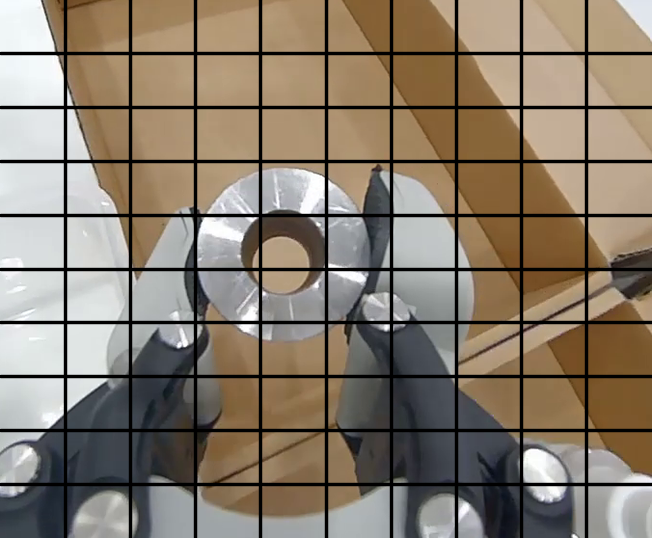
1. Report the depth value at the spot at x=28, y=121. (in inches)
10.7 inches
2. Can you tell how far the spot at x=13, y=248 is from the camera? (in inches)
7.3 inches
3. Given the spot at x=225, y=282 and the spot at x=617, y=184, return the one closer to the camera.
the spot at x=225, y=282
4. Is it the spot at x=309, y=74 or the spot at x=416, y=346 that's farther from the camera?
the spot at x=309, y=74
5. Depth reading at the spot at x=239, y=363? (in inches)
9.8 inches
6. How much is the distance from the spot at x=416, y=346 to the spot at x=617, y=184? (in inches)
10.5 inches
